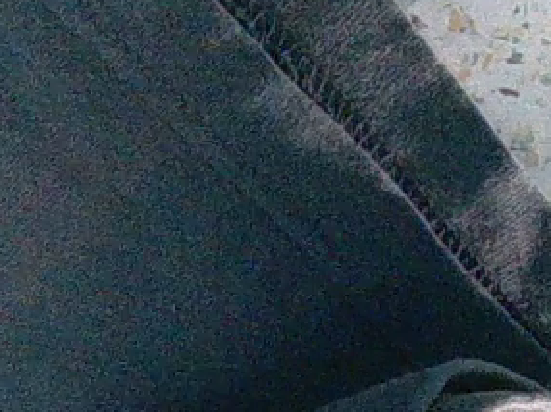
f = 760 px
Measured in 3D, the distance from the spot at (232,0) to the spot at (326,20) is 15 mm.
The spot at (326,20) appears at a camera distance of 122 mm.
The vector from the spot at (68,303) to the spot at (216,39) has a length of 63 mm.
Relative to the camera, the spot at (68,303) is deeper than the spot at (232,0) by 30 mm.
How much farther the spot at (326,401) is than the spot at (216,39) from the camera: 25 mm.
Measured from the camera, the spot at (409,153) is 128 mm away.
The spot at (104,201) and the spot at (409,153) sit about 56 mm from each other.
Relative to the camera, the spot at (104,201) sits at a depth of 143 mm.
